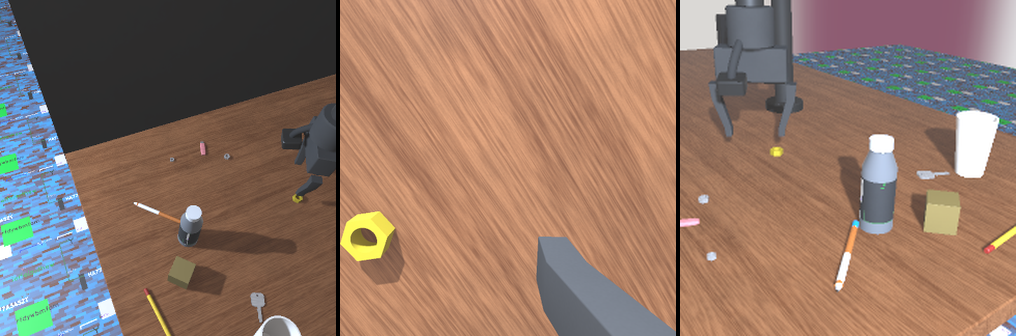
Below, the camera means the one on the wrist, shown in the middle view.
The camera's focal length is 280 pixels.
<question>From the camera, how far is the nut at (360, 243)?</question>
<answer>Looks like 13.1 centimeters.</answer>
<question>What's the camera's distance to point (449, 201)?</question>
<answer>13.3 centimeters, roughly.</answer>
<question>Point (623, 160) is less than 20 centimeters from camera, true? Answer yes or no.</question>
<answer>Yes</answer>
